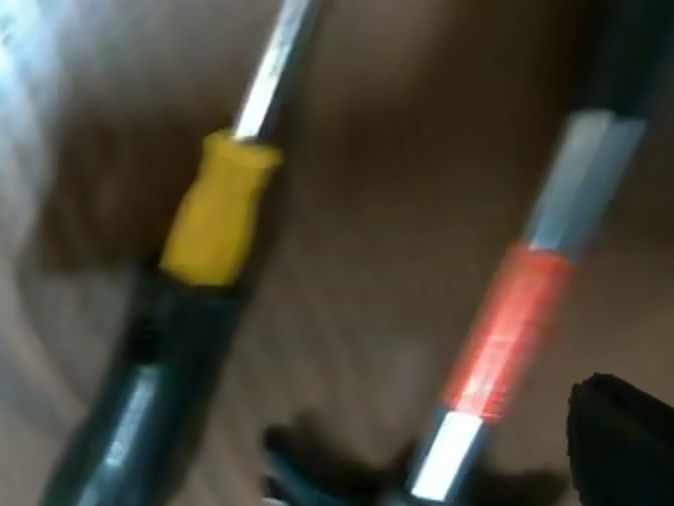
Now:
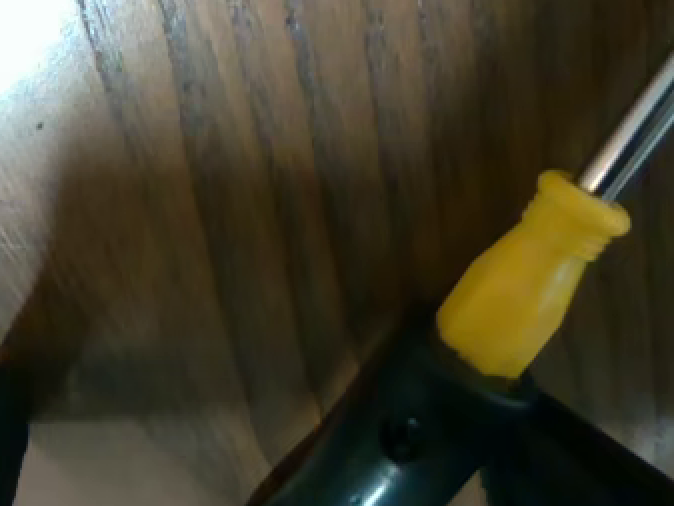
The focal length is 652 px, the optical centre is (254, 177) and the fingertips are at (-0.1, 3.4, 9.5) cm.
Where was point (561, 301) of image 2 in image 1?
[240, 226]
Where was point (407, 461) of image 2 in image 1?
[150, 361]
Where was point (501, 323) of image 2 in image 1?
[199, 248]
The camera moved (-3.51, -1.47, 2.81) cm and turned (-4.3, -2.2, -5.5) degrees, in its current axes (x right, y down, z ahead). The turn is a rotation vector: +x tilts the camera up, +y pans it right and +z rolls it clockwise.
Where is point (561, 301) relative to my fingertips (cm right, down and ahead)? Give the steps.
Match in image 1: (240, 226)
Lens distortion: small
Without the rotation = (240, 226) rotated by (4.3, 2.2, 5.5) degrees = (263, 177)
Shift in x = 263 − 561 = -298 px
Pixels from centre = 263 − 254 = 9 px
Depth = (focal length × move right − pixels from centre × move ahead) ÷ shift = (652 × (-3.51) − 9 × 2.81) ÷ (-298) = (-2288.52 − 25.29) ÷ (-298) = -2313.81 ÷ (-298) = 7.8 cm
Right of the camera = (x − centre x) × depth ÷ focal length = (561 − 254) × 7.8 ÷ 652 = 3.7 cm
Down from the camera = (y − centre y) × depth ÷ focal length = (301 − 177) × 7.8 ÷ 652 = 1.5 cm
Offset = (right, down, depth) − fingertips = (3.7, 1.5, 7.8) − (-0.1, 3.4, 9.5) = (3.8, -1.9, -1.7) cm
Between the fingers? no
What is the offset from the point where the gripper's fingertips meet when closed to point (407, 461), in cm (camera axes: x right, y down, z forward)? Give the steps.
Match in image 1: (150, 361)
Lens distortion: small
Without the rotation = (150, 361) rotated by (4.3, 2.2, 5.5) degrees = (163, 299)
Shift in x = 163 − 407 = -244 px
Pixels from centre = 163 − 254 = -91 px
Depth = (focal length × move right − pixels from centre × move ahead) ÷ shift = (652 × (-3.51) − (-91) × 2.81) ÷ (-244) = (-2288.52 − (-255.71)) ÷ (-244) = -2032.81 ÷ (-244) = 8.3 cm
Right of the camera = (x − centre x) × depth ÷ focal length = (407 − 254) × 8.3 ÷ 652 = 1.9 cm
Down from the camera = (y − centre y) × depth ÷ focal length = (461 − 177) × 8.3 ÷ 652 = 3.6 cm
Offset = (right, down, depth) − fingertips = (1.9, 3.6, 8.3) − (-0.1, 3.4, 9.5) = (2.0, 0.2, -1.2) cm
Between the fingers? maybe
